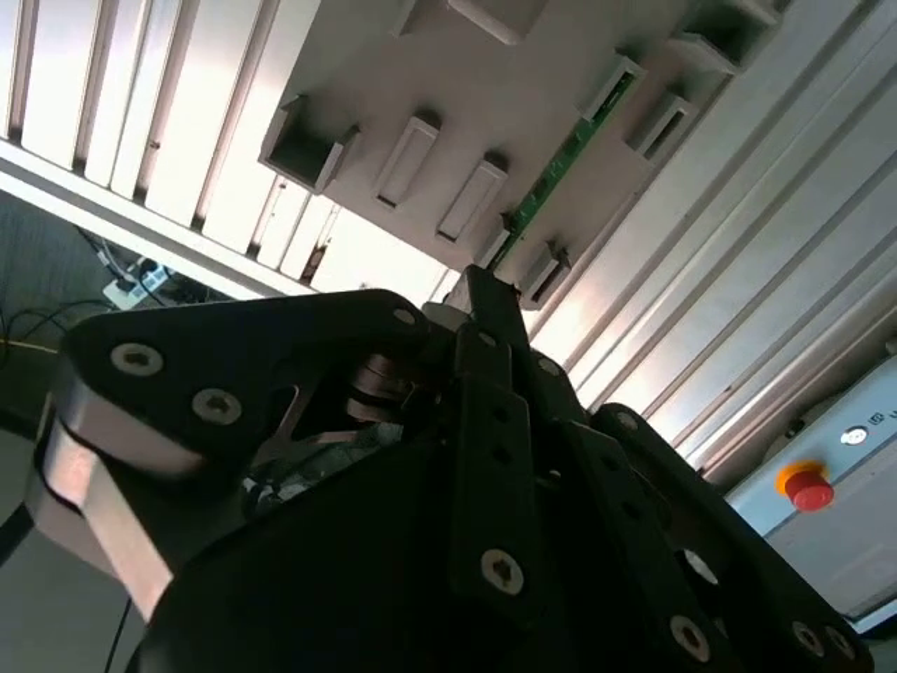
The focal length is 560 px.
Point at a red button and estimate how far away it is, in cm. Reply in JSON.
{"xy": [808, 490], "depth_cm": 39.2}
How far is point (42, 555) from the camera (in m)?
1.38
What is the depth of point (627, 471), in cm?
9.6
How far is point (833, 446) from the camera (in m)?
0.39
